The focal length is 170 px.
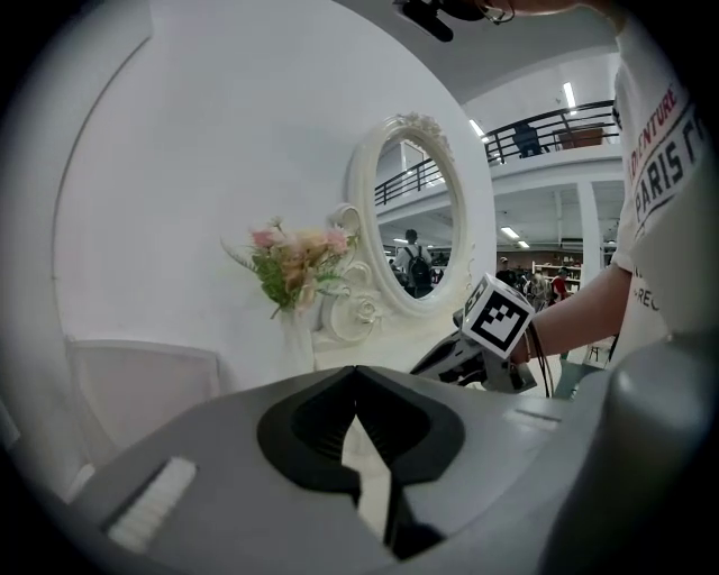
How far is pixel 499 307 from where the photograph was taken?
0.500 feet

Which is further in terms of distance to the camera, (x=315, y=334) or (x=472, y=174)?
(x=472, y=174)

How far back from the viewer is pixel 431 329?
539 mm

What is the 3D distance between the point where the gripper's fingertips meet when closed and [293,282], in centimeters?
15.4

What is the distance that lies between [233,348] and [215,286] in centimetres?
12.9

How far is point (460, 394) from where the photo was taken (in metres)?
0.062

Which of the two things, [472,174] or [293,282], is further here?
[472,174]

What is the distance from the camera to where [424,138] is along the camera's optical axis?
1.517ft

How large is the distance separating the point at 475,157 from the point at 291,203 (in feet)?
3.471

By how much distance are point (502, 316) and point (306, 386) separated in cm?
20.1

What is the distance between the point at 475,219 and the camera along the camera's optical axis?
0.653 metres

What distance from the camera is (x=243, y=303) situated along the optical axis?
0.971ft

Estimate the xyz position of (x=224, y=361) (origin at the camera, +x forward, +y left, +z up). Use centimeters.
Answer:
(27.6, 26.7, -15.4)

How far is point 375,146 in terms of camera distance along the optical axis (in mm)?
356

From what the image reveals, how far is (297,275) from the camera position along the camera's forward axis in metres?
0.222

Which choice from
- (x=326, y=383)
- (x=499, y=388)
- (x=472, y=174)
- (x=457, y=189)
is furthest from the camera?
(x=472, y=174)

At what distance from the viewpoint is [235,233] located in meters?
0.279

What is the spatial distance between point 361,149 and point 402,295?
39.4 cm

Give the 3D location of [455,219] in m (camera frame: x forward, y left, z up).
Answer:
(0.625, -0.418, 0.277)

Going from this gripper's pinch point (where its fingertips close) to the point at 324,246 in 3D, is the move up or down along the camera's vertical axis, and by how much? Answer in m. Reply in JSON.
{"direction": "up", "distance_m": 0.105}

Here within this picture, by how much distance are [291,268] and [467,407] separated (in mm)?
226

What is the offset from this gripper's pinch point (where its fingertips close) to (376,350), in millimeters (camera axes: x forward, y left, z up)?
(302, -45, -114)

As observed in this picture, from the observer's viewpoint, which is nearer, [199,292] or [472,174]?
[199,292]

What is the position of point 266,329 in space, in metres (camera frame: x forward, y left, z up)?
(0.319, 0.183, -0.091)

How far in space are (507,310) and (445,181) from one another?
0.668 metres

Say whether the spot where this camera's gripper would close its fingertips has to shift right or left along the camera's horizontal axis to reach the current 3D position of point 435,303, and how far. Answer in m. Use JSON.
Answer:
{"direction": "right", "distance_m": 0.256}

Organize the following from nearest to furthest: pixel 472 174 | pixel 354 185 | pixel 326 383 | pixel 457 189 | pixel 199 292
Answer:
1. pixel 326 383
2. pixel 199 292
3. pixel 354 185
4. pixel 457 189
5. pixel 472 174
